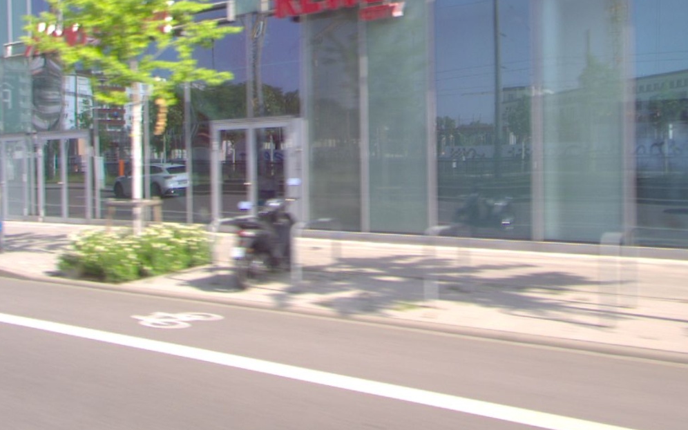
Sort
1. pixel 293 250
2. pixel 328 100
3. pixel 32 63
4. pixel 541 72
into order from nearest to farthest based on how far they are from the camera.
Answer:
pixel 293 250, pixel 541 72, pixel 328 100, pixel 32 63

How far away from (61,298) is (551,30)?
829 cm

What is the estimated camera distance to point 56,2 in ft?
34.1

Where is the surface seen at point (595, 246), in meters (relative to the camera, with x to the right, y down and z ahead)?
(3.97, 0.48, 10.36)

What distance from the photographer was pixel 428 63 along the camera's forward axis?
11946 millimetres

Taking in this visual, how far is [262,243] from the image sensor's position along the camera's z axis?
9.25 metres

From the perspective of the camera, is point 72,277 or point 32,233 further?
point 32,233

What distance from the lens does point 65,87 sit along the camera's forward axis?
748 inches

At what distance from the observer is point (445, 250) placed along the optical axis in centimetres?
1154

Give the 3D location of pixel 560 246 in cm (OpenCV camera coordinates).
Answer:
(351, 48, 1072)

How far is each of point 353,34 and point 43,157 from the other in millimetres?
10862

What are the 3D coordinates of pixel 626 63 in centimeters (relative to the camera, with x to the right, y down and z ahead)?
(432, -221, 986)

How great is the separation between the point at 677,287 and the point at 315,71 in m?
8.23

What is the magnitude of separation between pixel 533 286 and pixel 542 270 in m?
1.00

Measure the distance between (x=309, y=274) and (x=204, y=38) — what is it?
15.7 feet

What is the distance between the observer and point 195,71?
11.5 metres

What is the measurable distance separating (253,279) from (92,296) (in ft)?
7.08

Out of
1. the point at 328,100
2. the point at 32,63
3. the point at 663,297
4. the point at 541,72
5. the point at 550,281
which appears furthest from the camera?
the point at 32,63

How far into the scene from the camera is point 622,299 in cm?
760

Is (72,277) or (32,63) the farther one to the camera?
(32,63)

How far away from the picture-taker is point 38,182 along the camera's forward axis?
19936 mm

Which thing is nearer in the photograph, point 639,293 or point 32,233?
point 639,293

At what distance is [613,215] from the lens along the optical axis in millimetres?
11323
